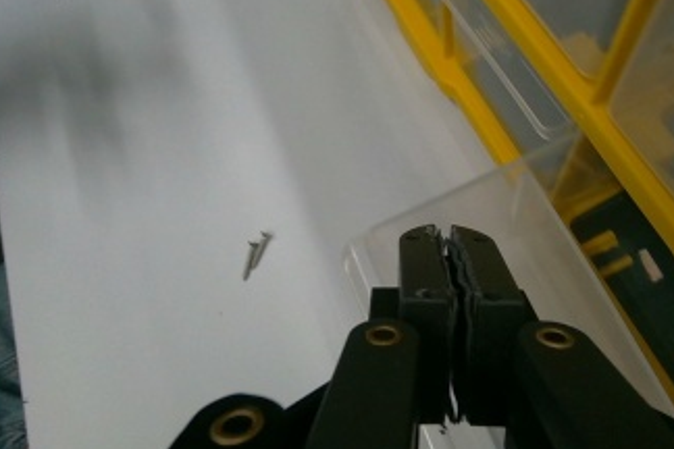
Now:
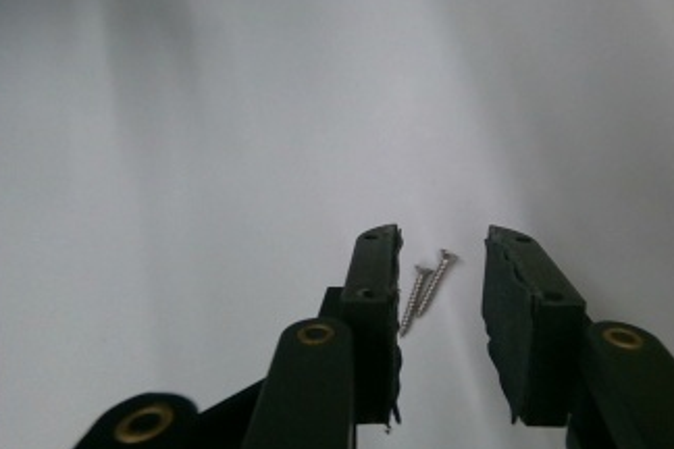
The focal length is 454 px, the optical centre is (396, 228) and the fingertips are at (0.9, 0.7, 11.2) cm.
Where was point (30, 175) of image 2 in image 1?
[28, 230]
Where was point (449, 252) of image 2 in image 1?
[265, 231]
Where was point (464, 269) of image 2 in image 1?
[275, 241]
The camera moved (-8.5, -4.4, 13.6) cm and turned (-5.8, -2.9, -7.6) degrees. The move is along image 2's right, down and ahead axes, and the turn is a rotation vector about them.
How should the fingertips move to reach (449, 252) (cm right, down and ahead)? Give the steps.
Same point in image 1: (265, 231)
Lens distortion: small
With the camera's turn undone = (265, 231) rotated by (5.8, 2.9, 7.6) degrees = (293, 170)
Parallax in x = 293 - 449 = -156 px
Pixels from centre = 293 - 396 = -103 px
Depth = (focal length * move right - pixels from centre * move ahead) / parallax = (454 * (-8.5) - (-103) * 13.6) / (-156) = (-3859 - (-1400.8)) / (-156) = -2458.2 / (-156) = 15.8 cm
Right of the camera = (x - centre x) * depth / focal length = (449 - 396) * 15.8 / 454 = 1.8 cm
Down from the camera = (y - centre y) * depth / focal length = (252 - 228) * 15.8 / 454 = 0.8 cm
Offset = (right, down, depth) - fingertips = (1.8, 0.8, 15.8) - (0.9, 0.7, 11.2) = (0.9, 0.1, 4.6) cm
Between the fingers? no
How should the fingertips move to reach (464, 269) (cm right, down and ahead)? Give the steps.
Same point in image 1: (275, 241)
Lens distortion: small
With the camera's turn undone = (275, 241) rotated by (5.8, 2.9, 7.6) degrees = (301, 181)
Parallax in x = 301 - 464 = -163 px
Pixels from centre = 301 - 396 = -95 px
Depth = (focal length * move right - pixels from centre * move ahead) / parallax = (454 * (-8.5) - (-95) * 13.6) / (-163) = (-3859 - (-1292)) / (-163) = -2567 / (-163) = 15.7 cm
Right of the camera = (x - centre x) * depth / focal length = (464 - 396) * 15.7 / 454 = 2.4 cm
Down from the camera = (y - centre y) * depth / focal length = (269 - 228) * 15.7 / 454 = 1.4 cm
Offset = (right, down, depth) - fingertips = (2.4, 1.4, 15.7) - (0.9, 0.7, 11.2) = (1.5, 0.7, 4.5) cm
Between the fingers? no
